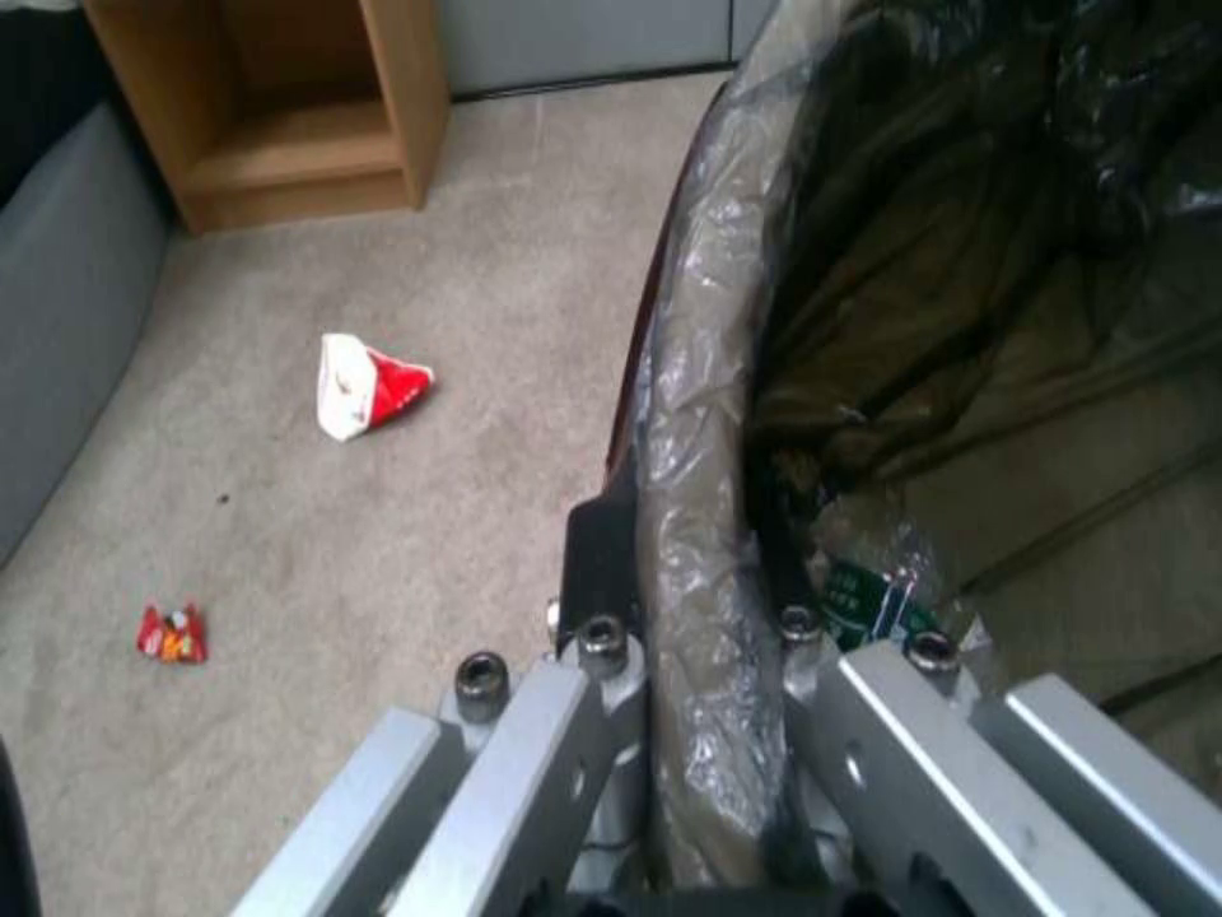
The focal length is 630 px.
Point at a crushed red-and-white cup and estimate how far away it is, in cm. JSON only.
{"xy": [369, 383], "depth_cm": 80.1}
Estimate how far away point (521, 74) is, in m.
1.293
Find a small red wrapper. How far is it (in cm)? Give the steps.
Position in the image: (172, 632)
Edge pixels: (136, 634), (204, 634)
Size in pixels = 204 - 136 = 68 px
True size ~ 7.2 cm
Depth = focal length * true size / size in pixels = 630 * 7.2 / 68 = 66.7 cm
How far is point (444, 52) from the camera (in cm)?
125.8
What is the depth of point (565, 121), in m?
1.233
